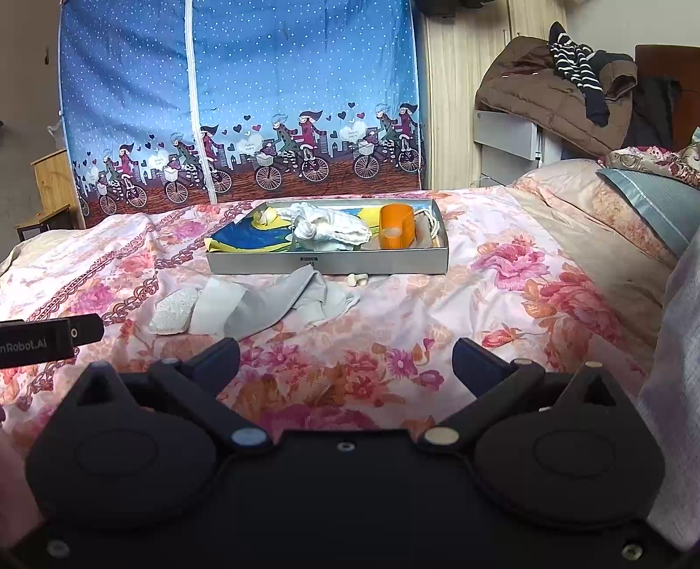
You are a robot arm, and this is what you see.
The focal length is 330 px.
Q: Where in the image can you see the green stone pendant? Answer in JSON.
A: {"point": null}
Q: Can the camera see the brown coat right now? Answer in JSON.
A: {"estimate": true}
